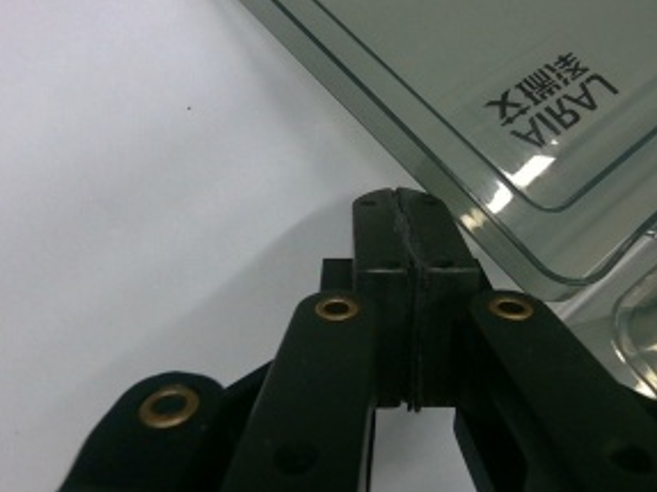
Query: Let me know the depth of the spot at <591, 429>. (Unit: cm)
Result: Around 5.2 cm
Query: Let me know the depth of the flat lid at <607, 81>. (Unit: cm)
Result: Around 12.7 cm
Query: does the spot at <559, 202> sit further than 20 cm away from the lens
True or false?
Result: False
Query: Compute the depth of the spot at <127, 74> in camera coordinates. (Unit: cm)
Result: Around 12.5 cm
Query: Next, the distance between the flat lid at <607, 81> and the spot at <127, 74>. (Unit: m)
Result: Around 0.123 m
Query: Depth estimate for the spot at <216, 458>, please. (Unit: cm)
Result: Around 6.1 cm
